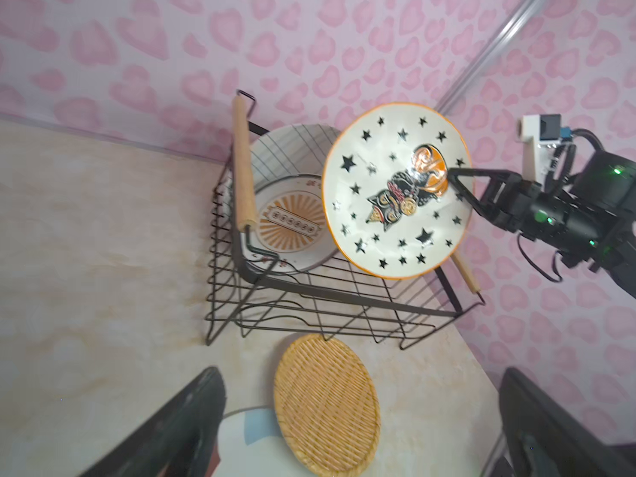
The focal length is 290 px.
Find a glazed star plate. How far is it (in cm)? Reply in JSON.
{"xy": [396, 211], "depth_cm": 39.3}
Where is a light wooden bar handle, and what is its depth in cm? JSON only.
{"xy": [242, 179], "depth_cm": 30.2}
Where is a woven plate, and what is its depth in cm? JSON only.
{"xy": [328, 411], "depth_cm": 40.7}
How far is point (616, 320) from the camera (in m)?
0.651
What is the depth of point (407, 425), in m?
0.487
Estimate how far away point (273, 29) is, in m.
0.524
